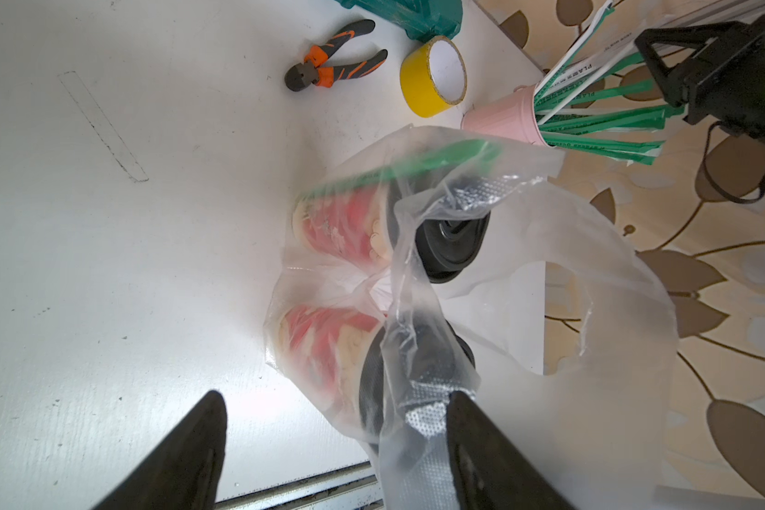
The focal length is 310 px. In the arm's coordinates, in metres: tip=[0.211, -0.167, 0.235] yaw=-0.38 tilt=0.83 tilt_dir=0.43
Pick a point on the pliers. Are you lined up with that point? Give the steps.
Pliers: pixel (307, 73)
Going straight down, the gripper lands at: (185, 316)
Error right in the image ≈ 0.107 m
Error up in the image ≈ 0.240 m
Image right, in the arm's axes = (cos(yaw), sin(yaw)) = (cos(-0.38), sin(-0.38)) = (0.929, -0.371)
Image up, in the arm's axes = (-sin(yaw), cos(yaw)) = (0.371, 0.929)
Move = error right × image right + error up × image up = 0.107 × (0.929, -0.371) + 0.240 × (0.371, 0.929) = (0.188, 0.183) m
New position = tip + move = (0.211, -0.167) + (0.188, 0.183) = (0.399, 0.016) m
Distance to move = √(0.188² + 0.183²) = 0.262 m
Lined up (within 0.02 m)? 0.262 ≥ 0.02, so no
